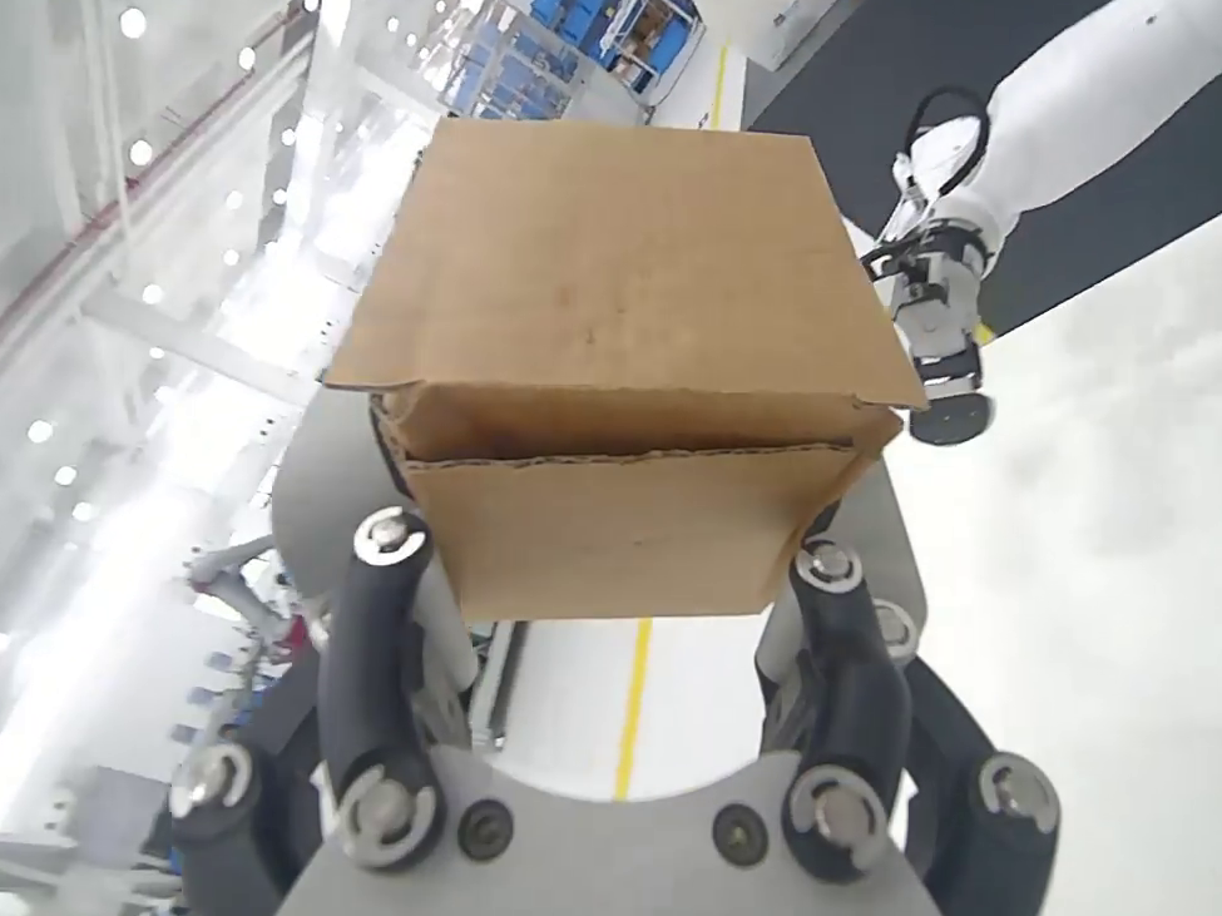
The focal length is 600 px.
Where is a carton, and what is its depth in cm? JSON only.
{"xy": [608, 333], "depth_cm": 8.9}
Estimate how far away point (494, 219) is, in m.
0.107
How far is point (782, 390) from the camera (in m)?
0.083
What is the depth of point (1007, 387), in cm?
68.1
